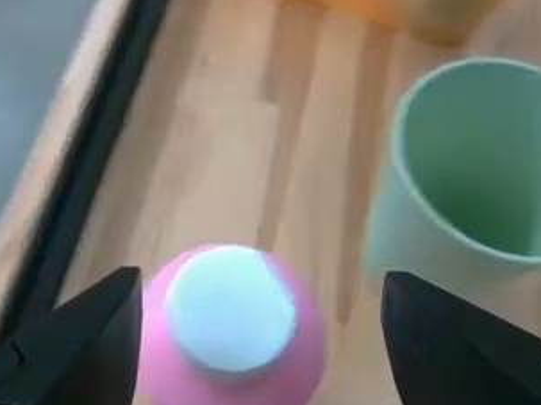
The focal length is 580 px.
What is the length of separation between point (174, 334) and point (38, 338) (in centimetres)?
4.4

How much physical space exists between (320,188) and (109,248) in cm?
11.6

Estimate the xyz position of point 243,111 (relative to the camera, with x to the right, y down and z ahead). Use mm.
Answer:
(-16, -52, 333)

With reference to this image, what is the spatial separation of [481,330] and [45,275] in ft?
0.757

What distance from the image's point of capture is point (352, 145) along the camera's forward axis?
330 mm

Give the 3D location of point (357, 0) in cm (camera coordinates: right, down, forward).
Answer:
(5.2, -12.2, 35.6)

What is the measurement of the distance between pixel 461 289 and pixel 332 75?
162 millimetres

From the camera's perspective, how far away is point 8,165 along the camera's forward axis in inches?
48.07

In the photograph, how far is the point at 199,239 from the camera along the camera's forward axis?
0.297m

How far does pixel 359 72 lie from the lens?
1.160 ft

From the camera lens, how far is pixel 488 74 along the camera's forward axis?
22.9cm

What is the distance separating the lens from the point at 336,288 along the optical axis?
0.961 feet

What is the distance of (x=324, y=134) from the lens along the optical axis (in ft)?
1.088

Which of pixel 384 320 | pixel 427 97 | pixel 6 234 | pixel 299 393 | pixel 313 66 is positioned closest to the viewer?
pixel 384 320

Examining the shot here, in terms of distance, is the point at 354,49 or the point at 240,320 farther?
the point at 354,49

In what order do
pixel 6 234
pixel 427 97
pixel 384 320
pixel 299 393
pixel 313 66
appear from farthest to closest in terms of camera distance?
pixel 313 66
pixel 6 234
pixel 427 97
pixel 299 393
pixel 384 320

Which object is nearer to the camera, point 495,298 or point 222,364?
point 222,364

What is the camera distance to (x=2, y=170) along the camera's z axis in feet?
3.981

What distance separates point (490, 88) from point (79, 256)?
20.2cm

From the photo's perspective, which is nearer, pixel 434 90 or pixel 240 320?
pixel 240 320

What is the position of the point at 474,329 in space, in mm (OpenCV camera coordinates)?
(28, 18, 83)

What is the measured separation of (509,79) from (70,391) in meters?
0.212

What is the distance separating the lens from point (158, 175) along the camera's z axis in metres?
0.310
